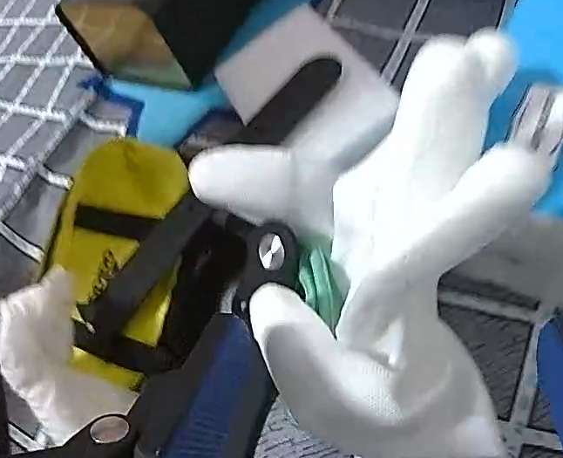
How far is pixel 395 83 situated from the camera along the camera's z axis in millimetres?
223

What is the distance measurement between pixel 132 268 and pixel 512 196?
0.142 metres

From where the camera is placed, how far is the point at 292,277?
166mm

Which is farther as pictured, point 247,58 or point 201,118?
point 201,118

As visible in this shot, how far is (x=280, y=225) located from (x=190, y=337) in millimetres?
59

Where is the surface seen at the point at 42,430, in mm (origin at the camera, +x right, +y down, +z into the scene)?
(-105, 85, 201)

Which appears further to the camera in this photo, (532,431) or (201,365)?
(532,431)

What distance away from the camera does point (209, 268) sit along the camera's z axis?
8.02 inches

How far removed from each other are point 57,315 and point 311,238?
9.3 centimetres

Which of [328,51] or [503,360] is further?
[328,51]

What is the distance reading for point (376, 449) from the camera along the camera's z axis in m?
0.117

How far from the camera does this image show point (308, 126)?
18.5 cm

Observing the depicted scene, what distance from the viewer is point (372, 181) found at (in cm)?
12.7

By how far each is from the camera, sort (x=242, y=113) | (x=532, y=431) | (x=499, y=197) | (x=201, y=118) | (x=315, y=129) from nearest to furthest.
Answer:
1. (x=499, y=197)
2. (x=532, y=431)
3. (x=315, y=129)
4. (x=242, y=113)
5. (x=201, y=118)

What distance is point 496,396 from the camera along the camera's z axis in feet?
0.486

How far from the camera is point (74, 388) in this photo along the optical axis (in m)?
0.166

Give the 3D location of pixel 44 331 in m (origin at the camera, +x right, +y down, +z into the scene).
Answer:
(-0.083, 0.036, 0.170)

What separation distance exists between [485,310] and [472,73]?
0.083 meters

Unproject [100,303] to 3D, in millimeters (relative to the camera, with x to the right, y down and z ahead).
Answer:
(-68, 28, 192)

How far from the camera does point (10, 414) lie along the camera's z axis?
20.7cm

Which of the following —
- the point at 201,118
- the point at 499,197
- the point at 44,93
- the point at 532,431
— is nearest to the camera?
the point at 499,197

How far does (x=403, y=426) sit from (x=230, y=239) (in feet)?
0.356

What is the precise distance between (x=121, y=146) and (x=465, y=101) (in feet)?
0.488
